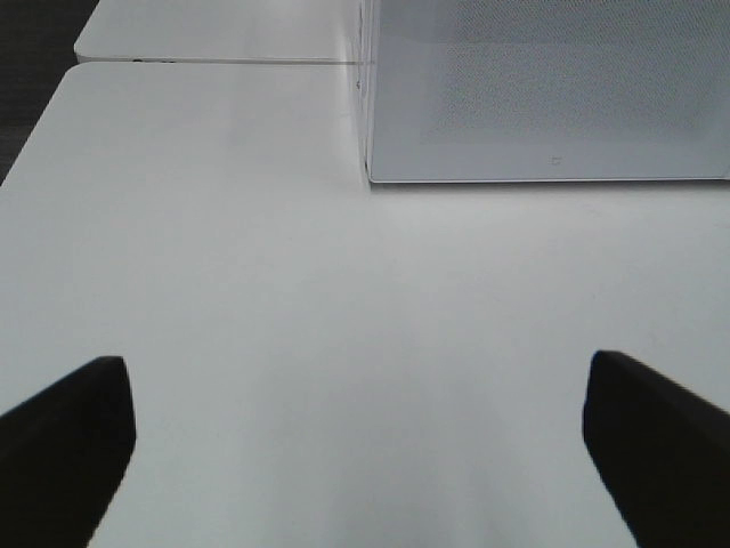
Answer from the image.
Q: How long would a straight line from pixel x=431, y=475 to pixel x=526, y=354 be in inches? Just the number.
A: 4.6
Q: Report the depth value at pixel x=437, y=454. In inches, please. Just the number.
A: 14.4
Q: I'm wondering how far pixel x=224, y=378 is from pixel x=503, y=260. In inches, please. Just the number.
A: 9.6
